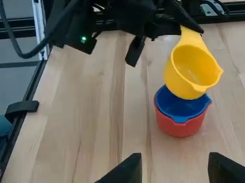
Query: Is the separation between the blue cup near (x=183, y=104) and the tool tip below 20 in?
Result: Yes
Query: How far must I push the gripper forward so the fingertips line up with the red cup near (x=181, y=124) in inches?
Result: The red cup near (x=181, y=124): 8.5 in.
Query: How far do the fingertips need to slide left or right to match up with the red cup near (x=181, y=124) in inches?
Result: Probably 1.2 in right.
